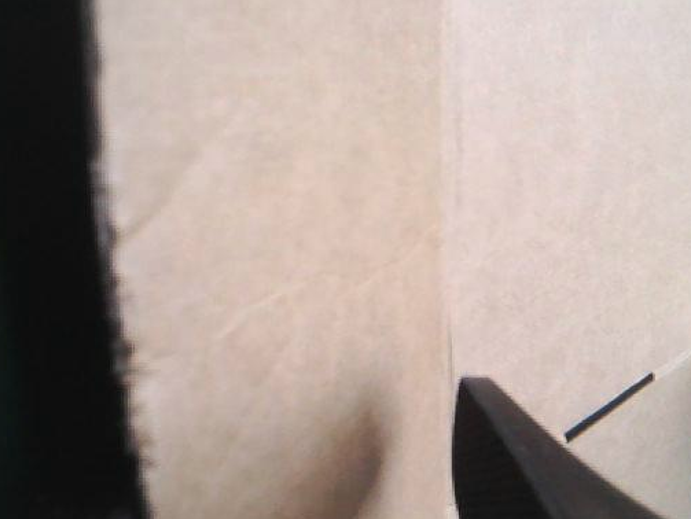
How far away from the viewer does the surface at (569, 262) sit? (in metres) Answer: ~0.207 m
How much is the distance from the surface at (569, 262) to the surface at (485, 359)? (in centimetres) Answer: ~4.6 cm
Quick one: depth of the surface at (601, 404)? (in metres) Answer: ~0.241 m
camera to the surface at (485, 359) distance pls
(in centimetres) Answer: ~18.3 cm
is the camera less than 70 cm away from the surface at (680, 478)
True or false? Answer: true
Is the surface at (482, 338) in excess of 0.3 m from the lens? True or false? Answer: false
